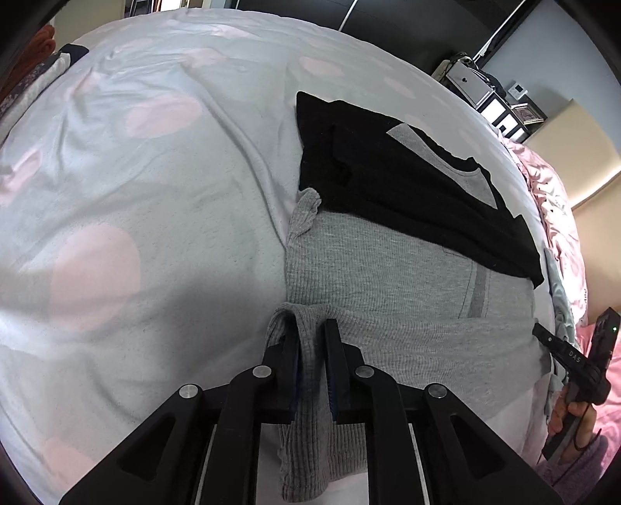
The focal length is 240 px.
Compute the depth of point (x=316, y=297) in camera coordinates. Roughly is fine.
about 5 inches
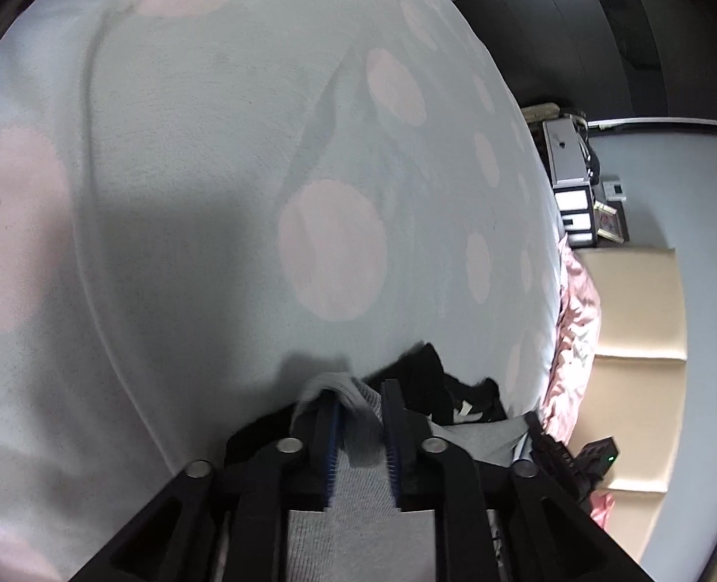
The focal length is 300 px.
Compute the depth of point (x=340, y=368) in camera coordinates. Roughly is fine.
about 5 inches
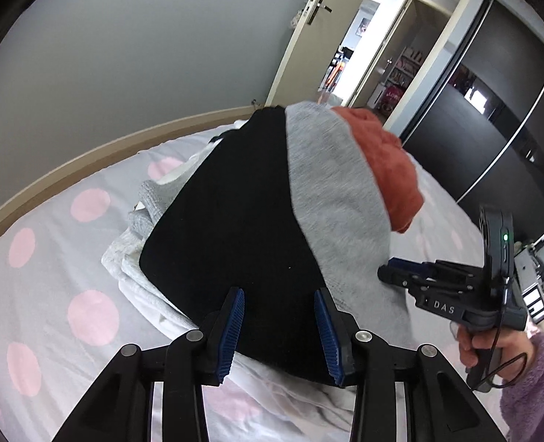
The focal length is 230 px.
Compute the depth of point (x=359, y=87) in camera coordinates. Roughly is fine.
about 125 inches
